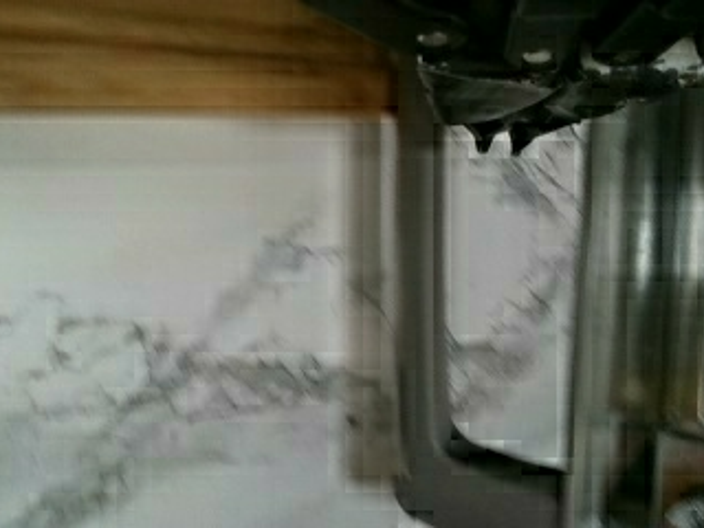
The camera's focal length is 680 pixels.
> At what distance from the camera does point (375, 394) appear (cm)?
About 25.4 centimetres.
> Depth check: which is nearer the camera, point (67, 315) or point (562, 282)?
Point (67, 315) is in front.
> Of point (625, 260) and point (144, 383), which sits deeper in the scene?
Point (625, 260) is more distant.
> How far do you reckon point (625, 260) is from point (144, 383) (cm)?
About 25.4 centimetres, straight-line.
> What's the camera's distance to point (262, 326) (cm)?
21.8 centimetres, roughly.
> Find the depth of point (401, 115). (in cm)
The camera is 21.1 centimetres from point (401, 115).
